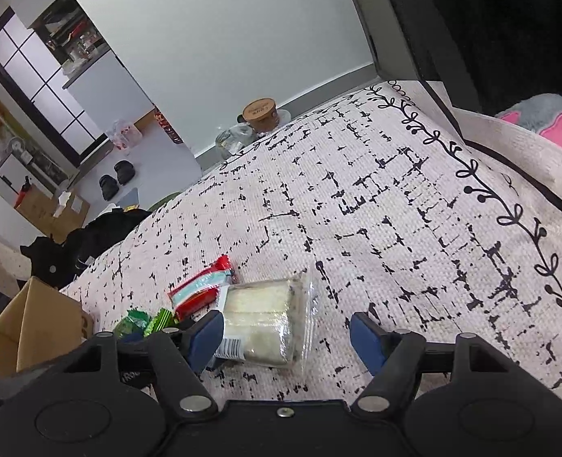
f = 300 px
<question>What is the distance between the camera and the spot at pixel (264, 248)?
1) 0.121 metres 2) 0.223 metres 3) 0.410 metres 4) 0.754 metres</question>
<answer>2) 0.223 metres</answer>
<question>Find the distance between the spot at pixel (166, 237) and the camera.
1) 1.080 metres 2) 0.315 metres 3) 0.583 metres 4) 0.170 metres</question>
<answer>2) 0.315 metres</answer>
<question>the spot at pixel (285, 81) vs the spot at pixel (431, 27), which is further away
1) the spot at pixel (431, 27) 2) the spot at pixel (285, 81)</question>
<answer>2) the spot at pixel (285, 81)</answer>
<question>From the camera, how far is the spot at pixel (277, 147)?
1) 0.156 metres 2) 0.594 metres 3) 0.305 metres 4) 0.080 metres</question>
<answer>3) 0.305 metres</answer>
